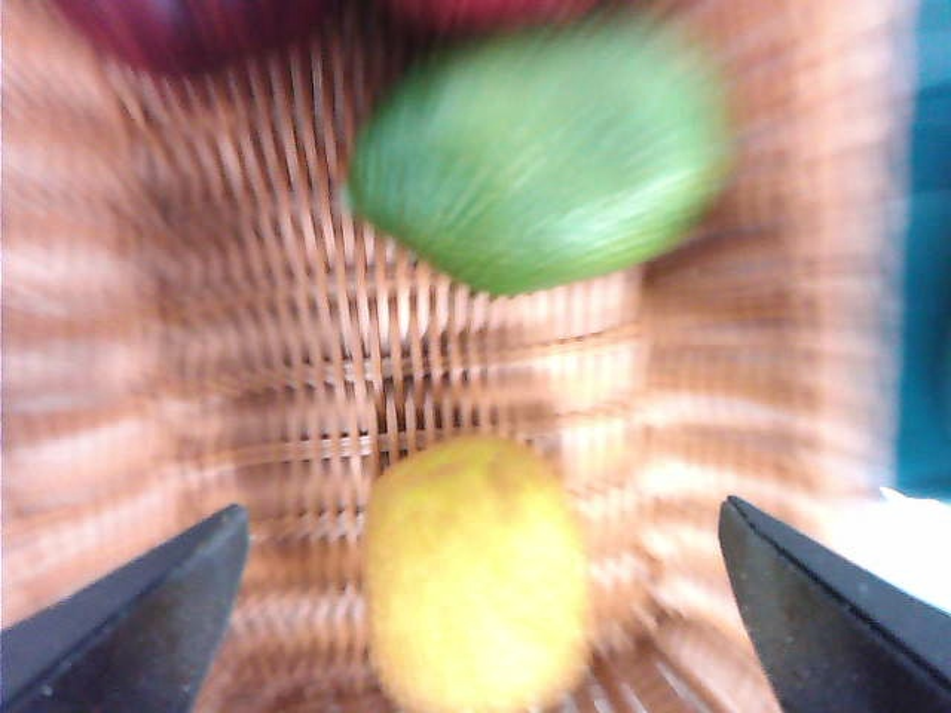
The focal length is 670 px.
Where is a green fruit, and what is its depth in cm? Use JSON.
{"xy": [543, 149], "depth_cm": 15.3}
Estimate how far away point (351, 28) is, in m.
0.19
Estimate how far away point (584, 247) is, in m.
0.16
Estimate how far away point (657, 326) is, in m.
0.20
